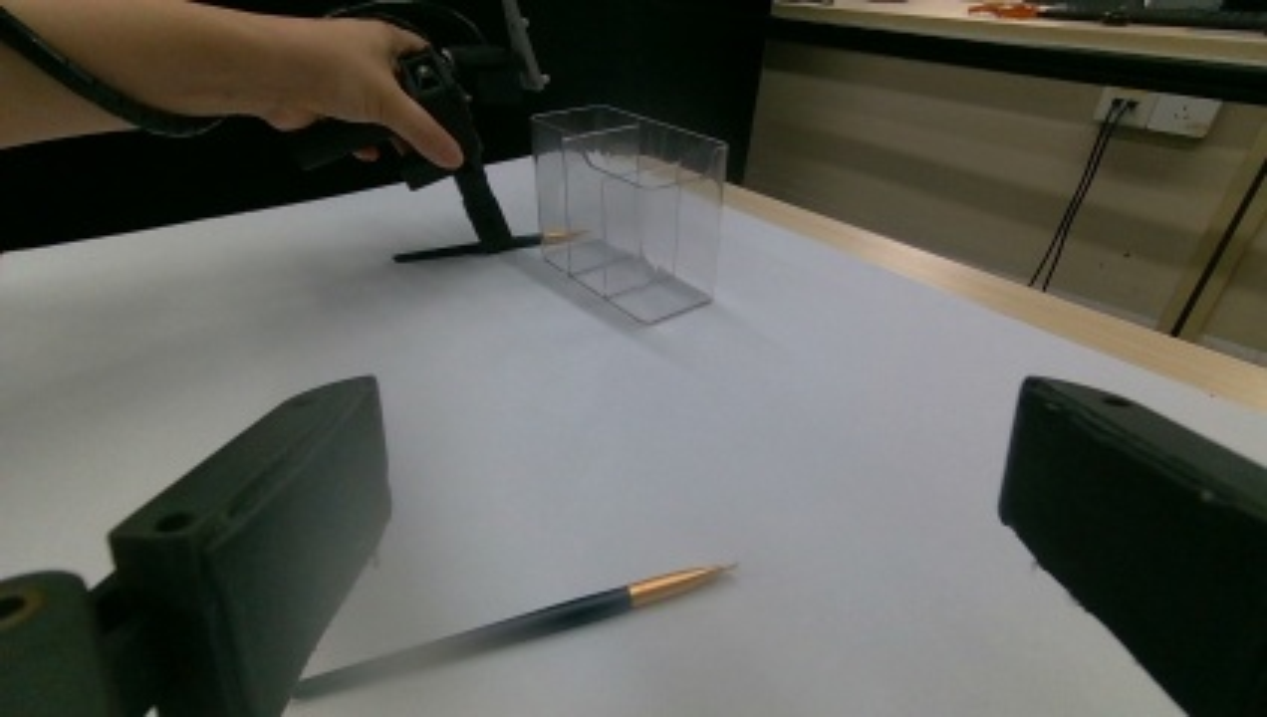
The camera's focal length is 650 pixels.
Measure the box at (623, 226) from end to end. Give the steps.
Actual size ≈ 13.1 cm
Edge pixels: (617, 310), (633, 114)
Size in pixels = √((633 − 617)² + (310 − 114)²) = 197 px
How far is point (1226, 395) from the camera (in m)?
0.371
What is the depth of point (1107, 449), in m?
0.075
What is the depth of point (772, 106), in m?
1.630
